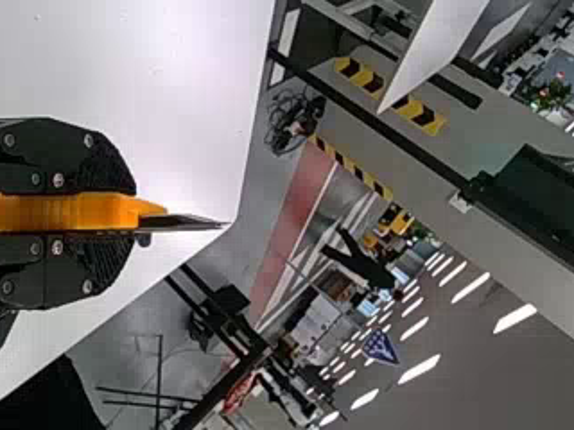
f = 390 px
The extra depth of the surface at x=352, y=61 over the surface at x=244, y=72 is 6.6 feet.
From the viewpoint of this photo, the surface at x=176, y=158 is 1.9 feet away.
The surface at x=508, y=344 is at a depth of 16.2 feet.
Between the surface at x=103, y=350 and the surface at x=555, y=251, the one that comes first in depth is the surface at x=555, y=251.
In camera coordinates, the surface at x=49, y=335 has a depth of 2.0 feet.
